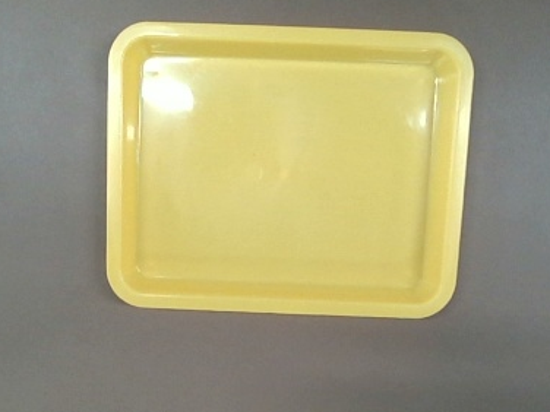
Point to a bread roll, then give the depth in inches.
I don't see any bread roll in this image.
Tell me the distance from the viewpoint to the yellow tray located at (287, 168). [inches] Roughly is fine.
22 inches.
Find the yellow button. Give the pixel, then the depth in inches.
This photo doesn't show any yellow button.
